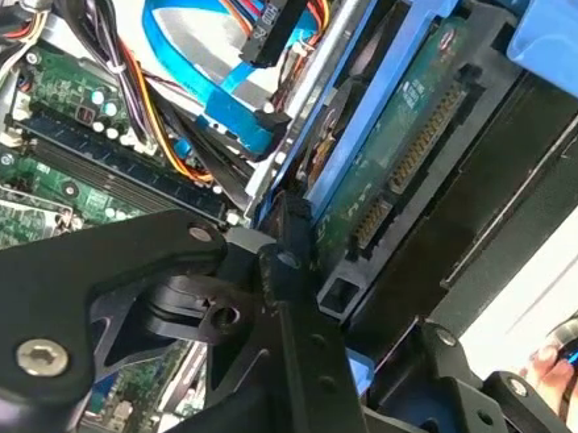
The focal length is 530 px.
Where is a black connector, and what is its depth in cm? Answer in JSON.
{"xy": [275, 25], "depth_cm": 15.0}
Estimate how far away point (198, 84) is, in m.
0.159
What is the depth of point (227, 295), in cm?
10.6
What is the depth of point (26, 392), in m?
0.060
